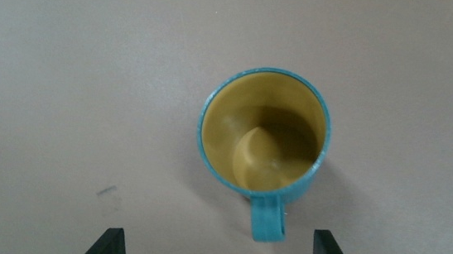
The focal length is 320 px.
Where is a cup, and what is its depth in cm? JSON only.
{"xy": [263, 131], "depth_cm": 29.6}
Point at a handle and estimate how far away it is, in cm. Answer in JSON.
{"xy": [267, 209], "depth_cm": 19.2}
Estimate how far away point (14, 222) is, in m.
0.310
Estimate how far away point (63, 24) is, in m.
0.391
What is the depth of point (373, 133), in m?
0.282
